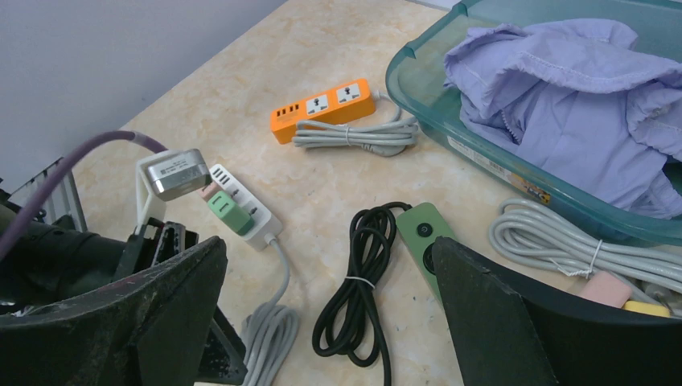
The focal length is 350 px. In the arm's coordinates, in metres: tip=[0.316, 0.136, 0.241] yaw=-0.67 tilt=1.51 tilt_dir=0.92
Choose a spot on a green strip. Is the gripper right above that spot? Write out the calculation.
Green strip: pixel (422, 229)
Where the gripper would land: (406, 357)
Offset right in the image ≈ 0.034 m
Offset up in the image ≈ 0.113 m
Image right, in the arm's axes = (cos(yaw), sin(yaw)) = (cos(-0.67), sin(-0.67)) = (0.784, -0.621)
Image up, in the arm's axes = (-sin(yaw), cos(yaw)) = (0.621, 0.784)
Move = offset right × image right + offset up × image up = 0.034 × (0.784, -0.621) + 0.113 × (0.621, 0.784) = (0.097, 0.067) m
Goal = tip + move = (0.316, 0.136) + (0.097, 0.067) = (0.413, 0.203) m
Length of the move = √(0.097² + 0.067²) = 0.118 m
Lined up (within 0.02 m)? 0.118 ≥ 0.02, so no
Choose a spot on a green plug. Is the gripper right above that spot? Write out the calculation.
Green plug: pixel (229, 214)
Where the gripper would land: (406, 357)
Offset right in the image ≈ -0.174 m
Offset up in the image ≈ 0.148 m
Image right, in the arm's axes = (cos(yaw), sin(yaw)) = (cos(-0.67), sin(-0.67)) = (0.784, -0.621)
Image up, in the arm's axes = (-sin(yaw), cos(yaw)) = (0.621, 0.784)
Move = offset right × image right + offset up × image up = -0.174 × (0.784, -0.621) + 0.148 × (0.621, 0.784) = (-0.045, 0.224) m
Goal = tip + move = (0.316, 0.136) + (-0.045, 0.224) = (0.271, 0.360) m
Length of the move = √((-0.045)² + 0.224²) = 0.228 m
Lined up (within 0.02 m)? 0.228 ≥ 0.02, so no
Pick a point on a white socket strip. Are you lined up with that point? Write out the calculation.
White socket strip: pixel (261, 221)
Where the gripper would land: (406, 357)
Offset right in the image ≈ -0.155 m
Offset up in the image ≈ 0.159 m
Image right, in the arm's axes = (cos(yaw), sin(yaw)) = (cos(-0.67), sin(-0.67)) = (0.784, -0.621)
Image up, in the arm's axes = (-sin(yaw), cos(yaw)) = (0.621, 0.784)
Move = offset right × image right + offset up × image up = -0.155 × (0.784, -0.621) + 0.159 × (0.621, 0.784) = (-0.023, 0.221) m
Goal = tip + move = (0.316, 0.136) + (-0.023, 0.221) = (0.293, 0.357) m
Length of the move = √((-0.023)² + 0.221²) = 0.222 m
Lined up (within 0.02 m)? 0.222 ≥ 0.02, so no
